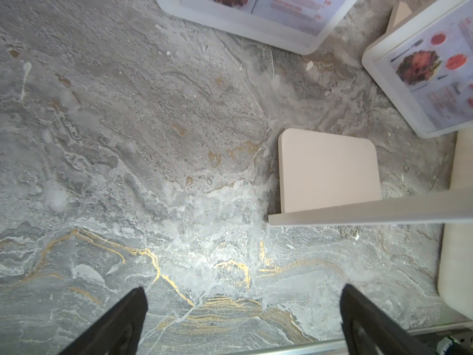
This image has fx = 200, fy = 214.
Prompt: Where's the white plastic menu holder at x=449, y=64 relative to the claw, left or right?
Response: Right.

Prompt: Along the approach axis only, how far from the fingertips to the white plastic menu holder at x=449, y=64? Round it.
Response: Approximately 0.19 metres.

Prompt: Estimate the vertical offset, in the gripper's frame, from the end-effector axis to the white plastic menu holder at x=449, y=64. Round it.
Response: Up 0.10 metres.

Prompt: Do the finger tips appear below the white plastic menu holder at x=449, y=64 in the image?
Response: Yes.

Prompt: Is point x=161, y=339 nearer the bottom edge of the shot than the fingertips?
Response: Yes.

